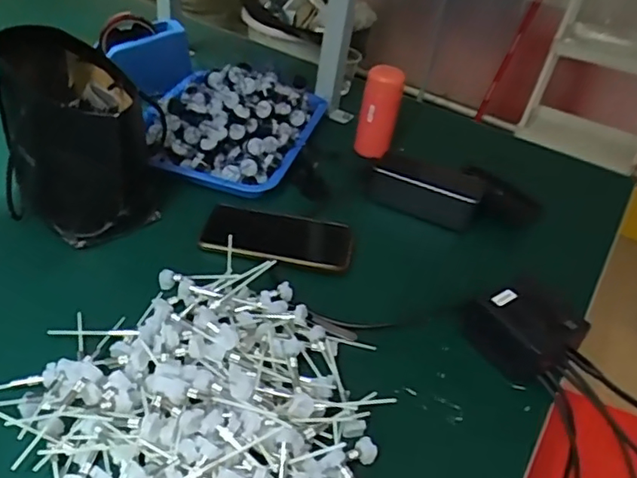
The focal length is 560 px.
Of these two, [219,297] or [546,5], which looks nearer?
[219,297]

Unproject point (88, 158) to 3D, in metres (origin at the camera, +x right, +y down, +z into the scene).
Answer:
(-0.229, -0.080, 0.543)

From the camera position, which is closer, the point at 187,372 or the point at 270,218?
the point at 187,372

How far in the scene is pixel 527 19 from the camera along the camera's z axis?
2.259 m

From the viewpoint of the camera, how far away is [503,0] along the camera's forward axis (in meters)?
2.364

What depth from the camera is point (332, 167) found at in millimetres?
743

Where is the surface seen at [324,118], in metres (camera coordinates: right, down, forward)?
(0.009, -0.193, 0.902)

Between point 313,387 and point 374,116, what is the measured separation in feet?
1.393

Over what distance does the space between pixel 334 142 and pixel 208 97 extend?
196 millimetres

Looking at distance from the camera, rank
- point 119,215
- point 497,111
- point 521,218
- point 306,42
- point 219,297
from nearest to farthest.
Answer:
1. point 219,297
2. point 119,215
3. point 521,218
4. point 306,42
5. point 497,111

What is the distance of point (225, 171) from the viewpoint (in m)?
0.680

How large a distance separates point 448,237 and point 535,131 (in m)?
1.536

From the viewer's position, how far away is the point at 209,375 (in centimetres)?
42.7

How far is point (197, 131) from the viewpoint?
707 mm

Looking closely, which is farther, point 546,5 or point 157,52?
point 546,5

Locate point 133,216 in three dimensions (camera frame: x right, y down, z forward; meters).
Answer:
(-0.203, -0.024, 0.598)

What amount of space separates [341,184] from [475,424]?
1.144 feet

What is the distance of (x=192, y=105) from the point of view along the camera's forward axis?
72.3 cm

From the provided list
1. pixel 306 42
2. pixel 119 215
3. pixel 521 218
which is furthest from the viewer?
pixel 306 42

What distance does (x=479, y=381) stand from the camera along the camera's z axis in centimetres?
53.2

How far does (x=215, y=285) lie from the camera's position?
0.539 metres

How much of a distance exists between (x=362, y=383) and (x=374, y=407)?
41 mm

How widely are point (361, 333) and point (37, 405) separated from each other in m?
0.290
